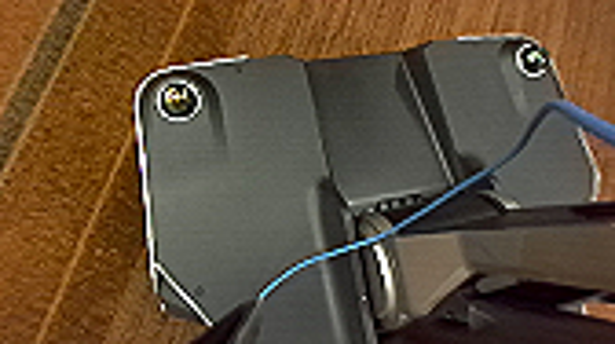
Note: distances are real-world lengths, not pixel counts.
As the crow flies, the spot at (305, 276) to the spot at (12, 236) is 55.7 cm.
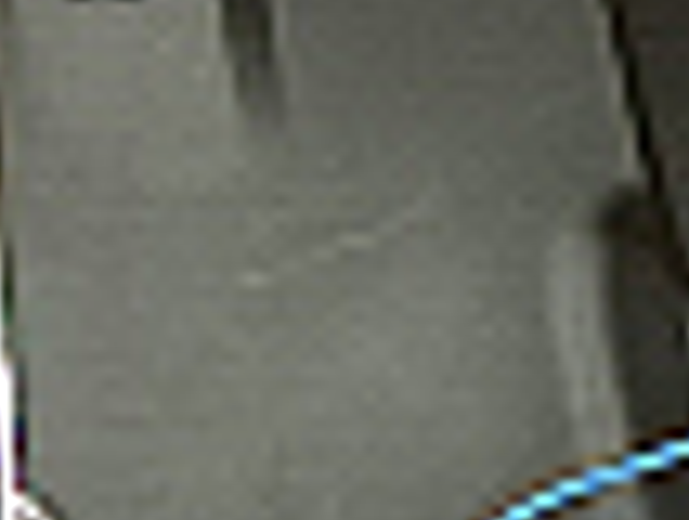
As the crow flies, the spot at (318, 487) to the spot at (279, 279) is 7.1 cm.
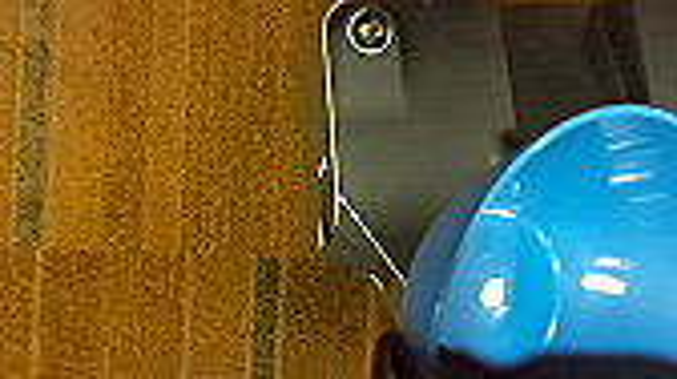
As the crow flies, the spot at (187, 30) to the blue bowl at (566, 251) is 73.0 cm.
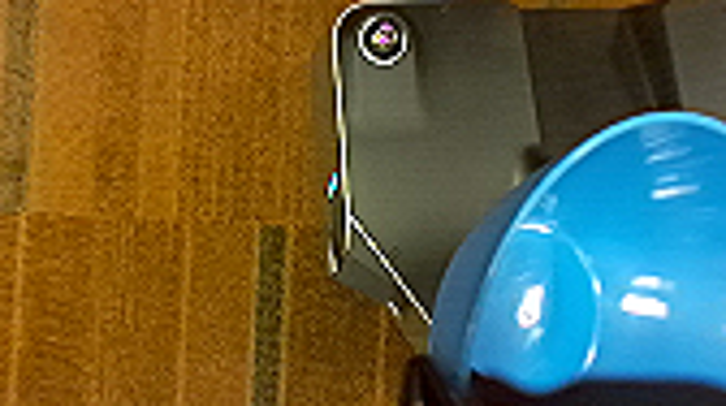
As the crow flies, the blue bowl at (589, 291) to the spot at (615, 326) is 1.9 cm.
